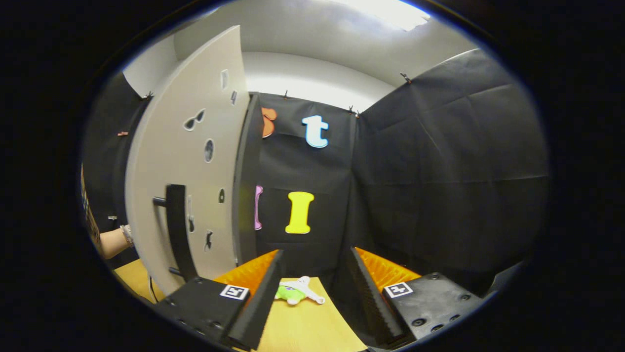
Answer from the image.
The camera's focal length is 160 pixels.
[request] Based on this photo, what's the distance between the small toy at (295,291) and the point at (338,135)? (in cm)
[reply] Roughly 113.4 cm.
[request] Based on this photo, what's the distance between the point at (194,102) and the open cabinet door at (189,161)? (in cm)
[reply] Roughly 9.8 cm.
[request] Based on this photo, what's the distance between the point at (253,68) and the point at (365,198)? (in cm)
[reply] Roughly 151.7 cm.
